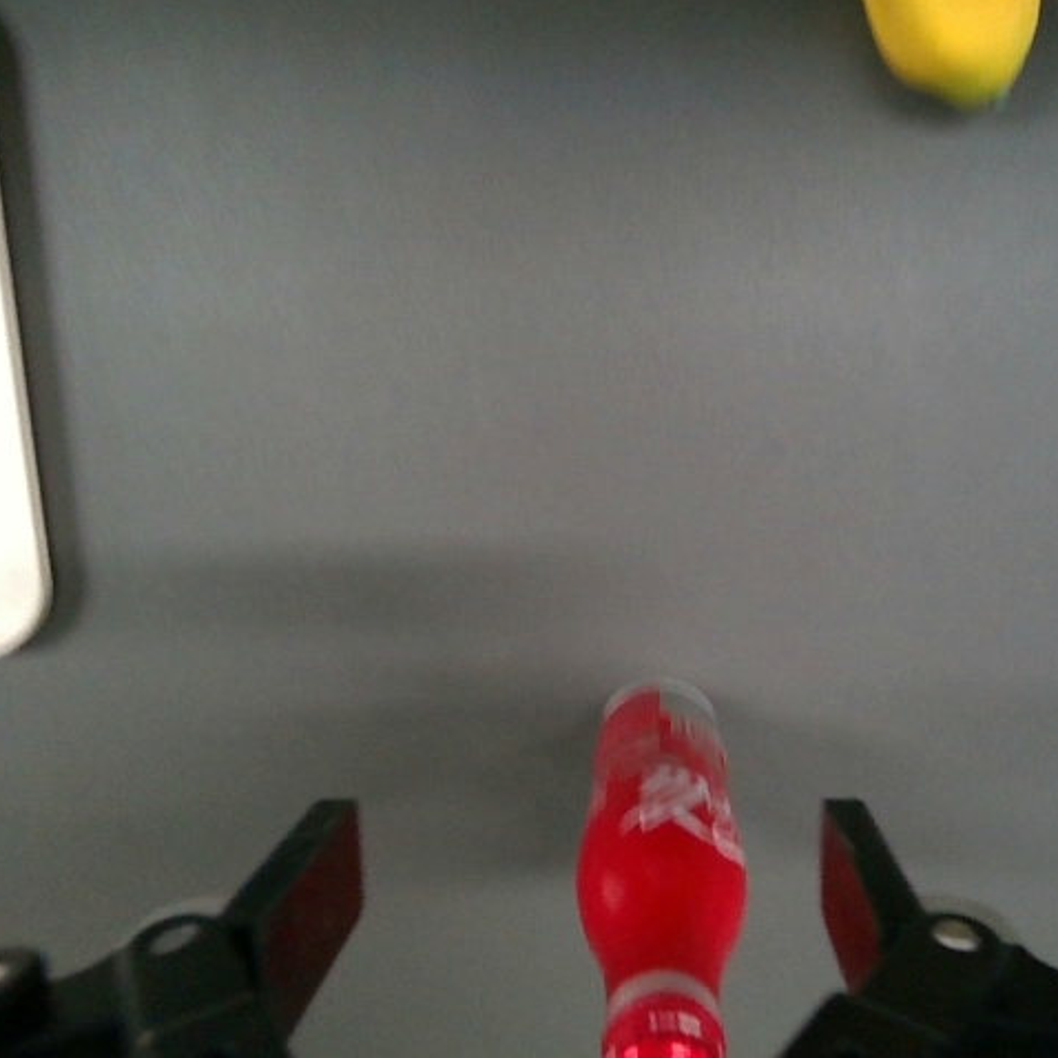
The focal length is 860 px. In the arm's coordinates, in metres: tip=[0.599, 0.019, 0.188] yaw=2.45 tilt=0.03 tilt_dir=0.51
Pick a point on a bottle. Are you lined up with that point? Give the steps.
Bottle: pixel (660, 879)
Spot straight below the gripper: (618, 580)
Error right in the picture: about 0.015 m
Error up in the picture: about -0.054 m
Picture right, in the arm's axes = (cos(yaw), sin(yaw)) = (cos(2.45), sin(2.45)) = (-0.770, 0.638)
Picture up, in the arm's axes = (-sin(yaw), cos(yaw)) = (-0.638, -0.770)
Move = error right * picture right + error up * picture up = 0.015 * (-0.770, 0.638) + (-0.054) * (-0.638, -0.770) = (0.023, 0.051) m
Goal = tip + move = (0.599, 0.019) + (0.023, 0.051) = (0.622, 0.070) m
Distance to move = sqrt(0.023^2 + 0.051^2) = 0.056 m
Lined up (within 0.02 m)? 0.056 >= 0.02, so no
